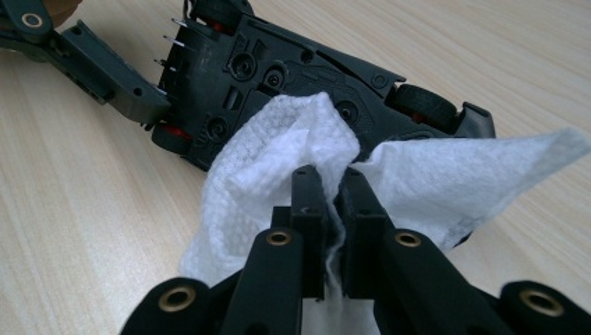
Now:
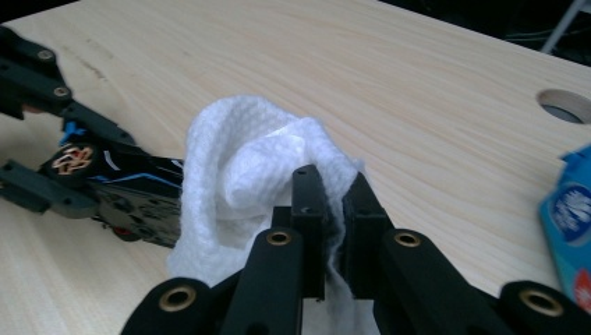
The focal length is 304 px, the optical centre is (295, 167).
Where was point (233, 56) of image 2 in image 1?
out of view
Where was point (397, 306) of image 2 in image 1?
on the gripper
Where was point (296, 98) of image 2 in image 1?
[399, 13]
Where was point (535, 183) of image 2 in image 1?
out of view
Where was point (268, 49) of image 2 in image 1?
out of view
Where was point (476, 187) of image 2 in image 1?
out of view
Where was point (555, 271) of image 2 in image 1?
out of view
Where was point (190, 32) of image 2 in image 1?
out of view
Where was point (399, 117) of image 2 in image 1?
[520, 46]
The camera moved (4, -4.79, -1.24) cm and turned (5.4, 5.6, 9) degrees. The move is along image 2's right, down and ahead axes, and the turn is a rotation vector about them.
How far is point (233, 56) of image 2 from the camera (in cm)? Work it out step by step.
In image 1: out of view, so can't triangulate
Estimated depth: about 31.9 cm
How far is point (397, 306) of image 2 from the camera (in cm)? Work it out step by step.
In image 1: it moves with the camera, so can't triangulate
Estimated depth: about 6.0 cm
